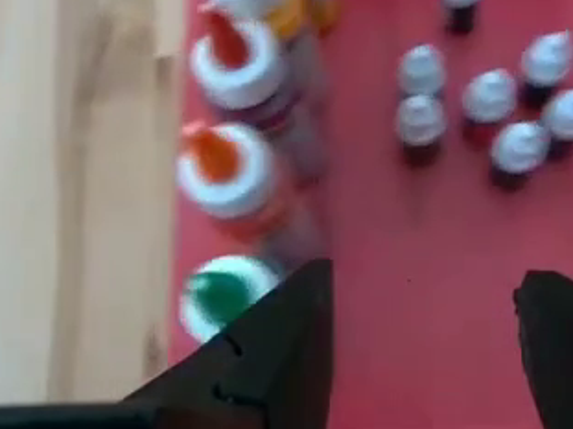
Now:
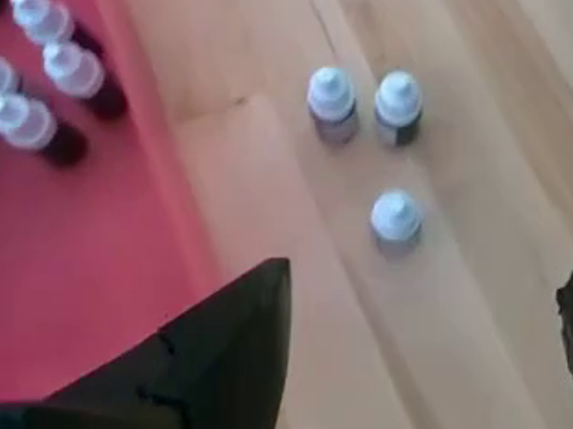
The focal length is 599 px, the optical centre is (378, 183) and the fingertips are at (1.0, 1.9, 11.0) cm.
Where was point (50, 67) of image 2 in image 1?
[566, 109]
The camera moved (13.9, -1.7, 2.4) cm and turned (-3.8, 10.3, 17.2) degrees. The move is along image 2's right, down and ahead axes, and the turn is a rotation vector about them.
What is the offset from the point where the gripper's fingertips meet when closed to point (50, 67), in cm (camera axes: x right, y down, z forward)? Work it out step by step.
Match in image 1: (566, 109)
Lens distortion: small
Without the rotation = (566, 109) rotated by (3.8, -10.3, -17.2) degrees = (421, 37)
Disparity in x = 421 − 50 = 371 px
Pixels from centre = 421 − 378 = 43 px
Depth = (focal length × move right − pixels from centre × move ahead) / disparity = (599 × 13.9 − 43 × 2.4) / 371 = (8326.1 − 103.2) / 371 = 8222.9 / 371 = 22.2 cm
Right of the camera = (x − centre x) × depth / focal length = (50 − 378) × 22.2 / 599 = -12.2 cm
Down from the camera = (y − centre y) × depth / focal length = (67 − 183) × 22.2 / 599 = -4.3 cm
Offset = (right, down, depth) − fingertips = (-12.2, -4.3, 22.2) − (1.0, 1.9, 11.0) = (-13.2, -6.2, 11.2) cm
Would the fingertips close on that exact spot? no
